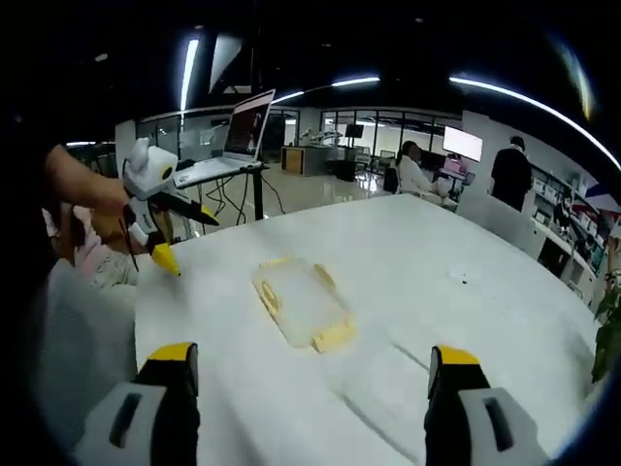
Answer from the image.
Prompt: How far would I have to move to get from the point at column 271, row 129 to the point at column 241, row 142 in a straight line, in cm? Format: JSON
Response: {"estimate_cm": 578}

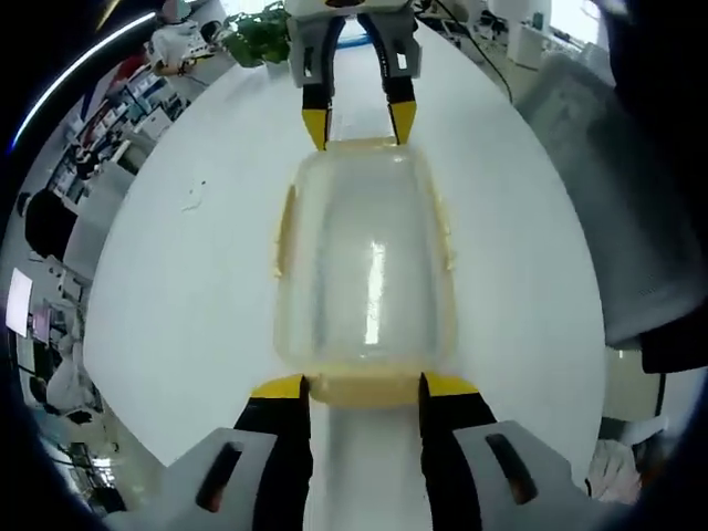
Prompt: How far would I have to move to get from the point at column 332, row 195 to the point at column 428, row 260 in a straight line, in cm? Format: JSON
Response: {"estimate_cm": 11}

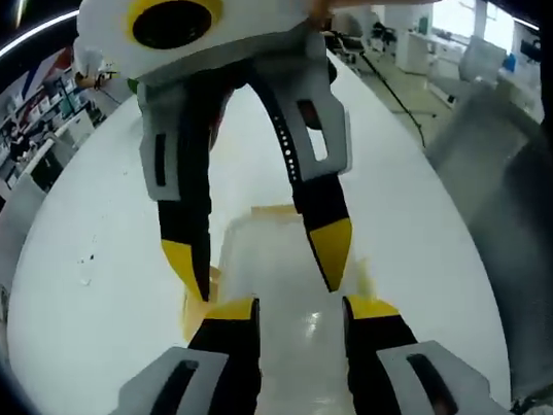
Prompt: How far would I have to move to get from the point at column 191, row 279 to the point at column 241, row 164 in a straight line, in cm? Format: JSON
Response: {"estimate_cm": 26}

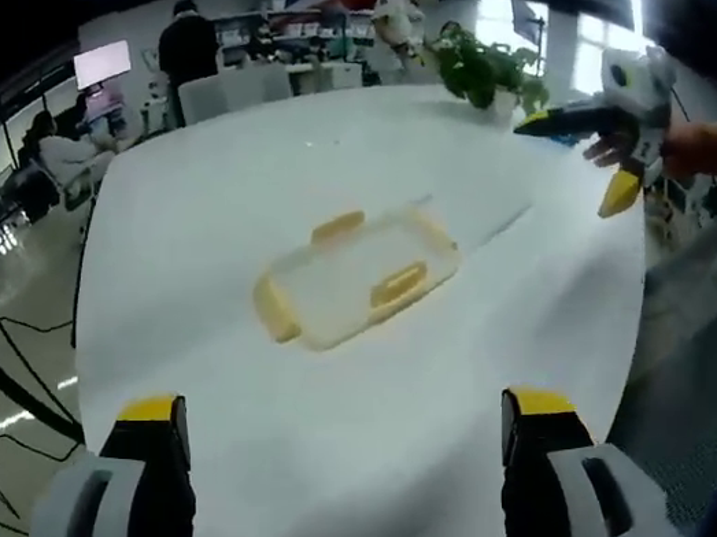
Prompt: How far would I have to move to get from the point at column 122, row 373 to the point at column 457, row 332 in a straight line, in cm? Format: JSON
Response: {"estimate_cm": 30}

